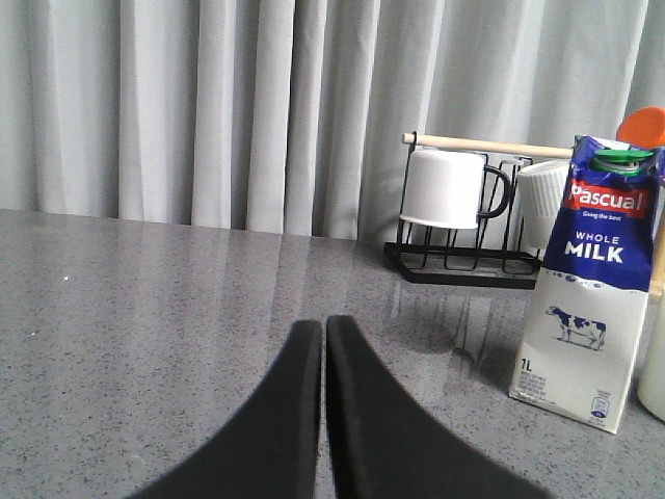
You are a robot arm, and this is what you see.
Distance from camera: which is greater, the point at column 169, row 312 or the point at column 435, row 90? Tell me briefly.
The point at column 435, row 90 is farther.
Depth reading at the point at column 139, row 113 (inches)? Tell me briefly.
The depth is 28.6 in.
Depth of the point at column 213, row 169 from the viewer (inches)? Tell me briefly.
Roughly 30.2 in.
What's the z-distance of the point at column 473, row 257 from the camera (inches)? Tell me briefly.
30.2 in from the camera.
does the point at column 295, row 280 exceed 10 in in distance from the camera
yes
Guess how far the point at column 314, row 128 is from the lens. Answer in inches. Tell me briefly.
It's 30.3 in away.
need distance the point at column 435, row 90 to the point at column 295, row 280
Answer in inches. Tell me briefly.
Looks like 15.0 in.
